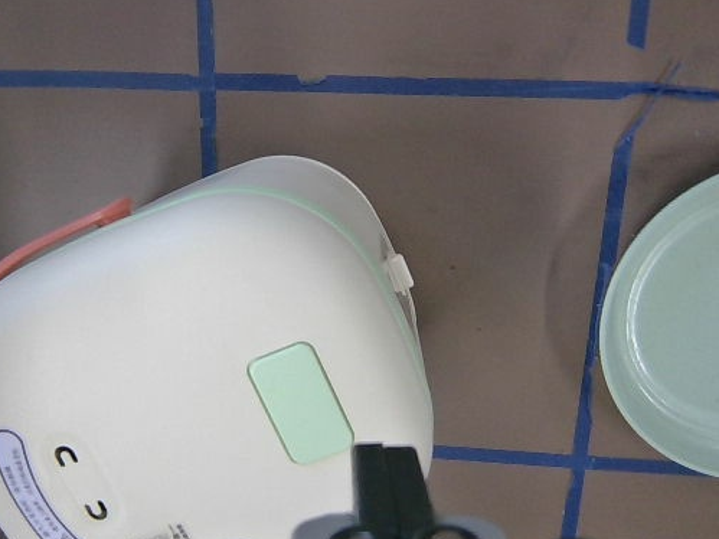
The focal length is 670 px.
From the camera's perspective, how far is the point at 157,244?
0.24 meters

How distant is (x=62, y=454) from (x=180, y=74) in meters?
0.23

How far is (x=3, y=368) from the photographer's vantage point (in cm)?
24.8

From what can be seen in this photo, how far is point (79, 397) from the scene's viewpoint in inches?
9.77

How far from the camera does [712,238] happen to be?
400mm

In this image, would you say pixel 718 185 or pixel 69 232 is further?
pixel 718 185

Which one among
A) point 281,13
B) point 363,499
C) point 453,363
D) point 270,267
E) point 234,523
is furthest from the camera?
point 453,363

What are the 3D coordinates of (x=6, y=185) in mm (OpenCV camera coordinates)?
(-227, -54, 420)

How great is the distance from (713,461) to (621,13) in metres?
0.28

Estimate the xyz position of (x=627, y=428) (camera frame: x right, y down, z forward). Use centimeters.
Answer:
(17.5, 10.4, 45.0)

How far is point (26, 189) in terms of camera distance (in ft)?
1.38

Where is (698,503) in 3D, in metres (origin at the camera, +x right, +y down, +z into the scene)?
(0.228, 0.157, 0.464)

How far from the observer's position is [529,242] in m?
0.42

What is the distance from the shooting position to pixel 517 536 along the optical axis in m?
0.48

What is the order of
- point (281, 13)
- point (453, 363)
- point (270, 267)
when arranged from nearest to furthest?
point (270, 267), point (281, 13), point (453, 363)

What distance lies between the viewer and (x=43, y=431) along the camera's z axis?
253 millimetres

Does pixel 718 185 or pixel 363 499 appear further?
pixel 718 185

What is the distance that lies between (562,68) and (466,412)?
226mm

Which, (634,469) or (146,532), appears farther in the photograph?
(634,469)

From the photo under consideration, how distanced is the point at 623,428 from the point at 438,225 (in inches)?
7.24

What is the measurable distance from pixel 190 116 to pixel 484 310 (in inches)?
8.66

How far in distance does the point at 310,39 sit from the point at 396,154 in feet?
0.28

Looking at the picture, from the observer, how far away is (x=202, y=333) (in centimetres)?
24.0
